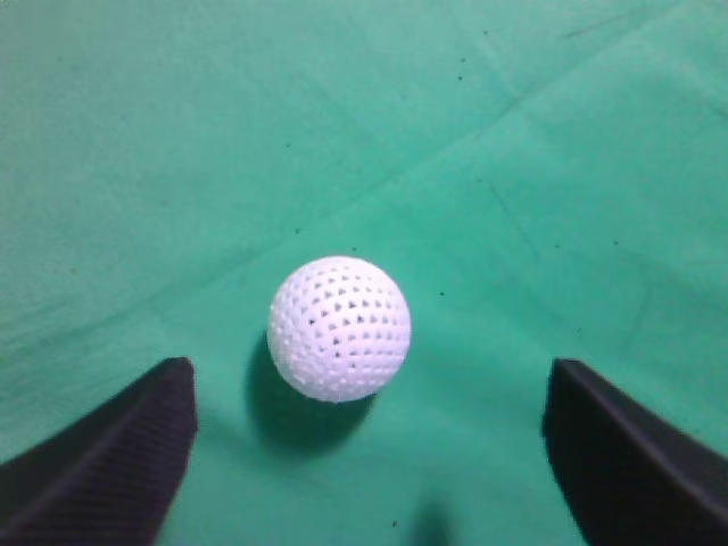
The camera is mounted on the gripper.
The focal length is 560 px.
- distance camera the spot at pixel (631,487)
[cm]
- 8.8 centimeters
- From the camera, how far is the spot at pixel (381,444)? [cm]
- 17.9 centimeters
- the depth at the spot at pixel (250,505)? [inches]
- 6.9 inches
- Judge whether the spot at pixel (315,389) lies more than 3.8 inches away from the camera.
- yes
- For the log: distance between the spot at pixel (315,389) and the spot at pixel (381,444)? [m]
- 0.048 meters
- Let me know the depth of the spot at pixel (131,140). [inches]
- 7.0 inches
